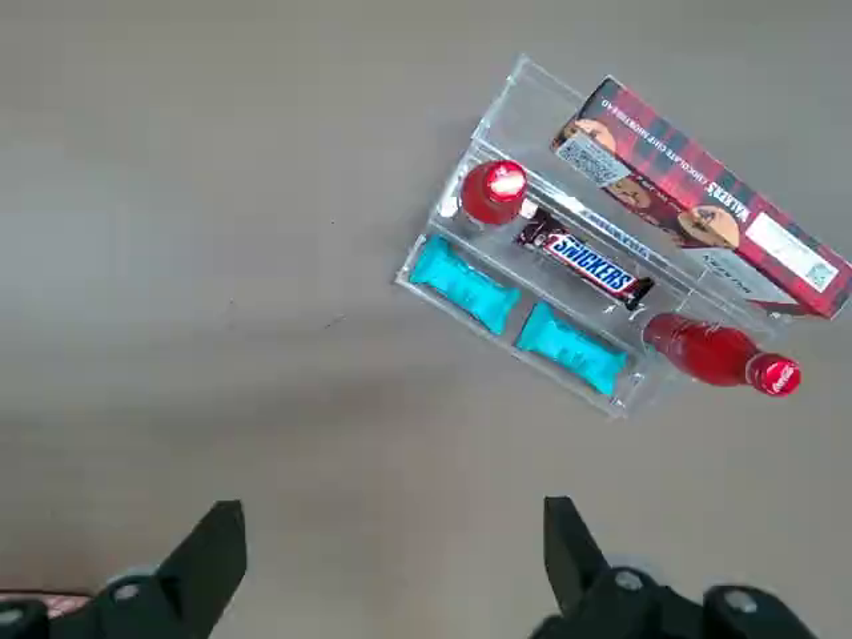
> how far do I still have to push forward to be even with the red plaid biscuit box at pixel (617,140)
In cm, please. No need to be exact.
22 cm
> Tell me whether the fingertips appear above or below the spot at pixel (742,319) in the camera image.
below
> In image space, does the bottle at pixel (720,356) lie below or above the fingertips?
above
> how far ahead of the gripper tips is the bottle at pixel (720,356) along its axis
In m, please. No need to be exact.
0.25 m
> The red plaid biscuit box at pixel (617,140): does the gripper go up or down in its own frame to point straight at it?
up
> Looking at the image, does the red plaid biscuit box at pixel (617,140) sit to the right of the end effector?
yes
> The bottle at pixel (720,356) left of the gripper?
no
